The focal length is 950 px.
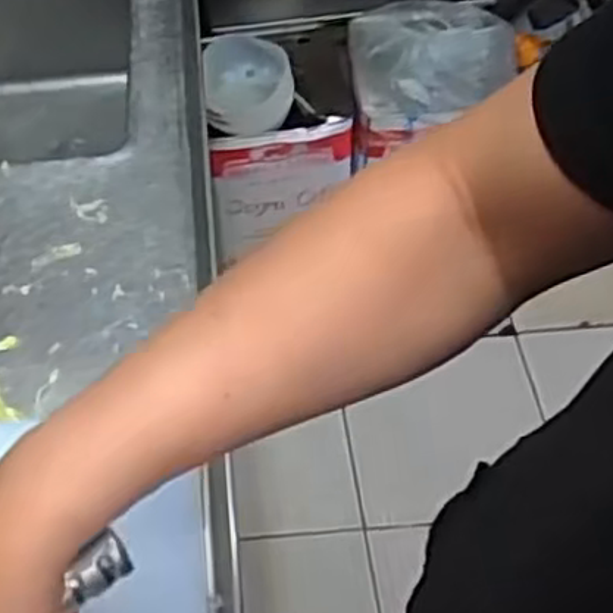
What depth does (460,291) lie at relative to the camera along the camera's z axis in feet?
1.34

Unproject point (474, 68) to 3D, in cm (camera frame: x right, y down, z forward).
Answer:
(23.6, -33.7, 134.6)

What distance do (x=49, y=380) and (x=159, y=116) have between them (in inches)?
9.79

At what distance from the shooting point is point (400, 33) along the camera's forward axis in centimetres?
143.6

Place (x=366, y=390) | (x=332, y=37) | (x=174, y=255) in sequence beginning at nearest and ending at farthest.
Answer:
(x=366, y=390), (x=174, y=255), (x=332, y=37)

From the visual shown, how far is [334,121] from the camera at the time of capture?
4.582 feet

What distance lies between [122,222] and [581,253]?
36.6 centimetres

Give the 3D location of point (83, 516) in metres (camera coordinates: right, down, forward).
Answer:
(-0.089, 0.083, 0.379)

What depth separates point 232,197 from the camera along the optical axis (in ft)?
4.86

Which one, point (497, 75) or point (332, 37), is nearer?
point (497, 75)

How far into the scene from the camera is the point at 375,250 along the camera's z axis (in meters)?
0.40

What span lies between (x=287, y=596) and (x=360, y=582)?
11.1 centimetres

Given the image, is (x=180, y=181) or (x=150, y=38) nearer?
(x=180, y=181)

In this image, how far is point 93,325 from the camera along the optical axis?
63.5cm

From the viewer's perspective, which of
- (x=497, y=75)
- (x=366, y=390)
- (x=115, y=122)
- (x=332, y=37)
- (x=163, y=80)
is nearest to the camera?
(x=366, y=390)

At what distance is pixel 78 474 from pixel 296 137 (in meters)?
1.07

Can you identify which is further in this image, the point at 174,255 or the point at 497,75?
the point at 497,75

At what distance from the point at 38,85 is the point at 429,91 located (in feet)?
1.85

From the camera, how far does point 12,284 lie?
0.66m

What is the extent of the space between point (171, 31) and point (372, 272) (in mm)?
491

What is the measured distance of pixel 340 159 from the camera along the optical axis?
1458 mm

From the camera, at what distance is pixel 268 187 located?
58.07 inches

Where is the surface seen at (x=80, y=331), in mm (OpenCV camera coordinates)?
(-152, 17, 631)
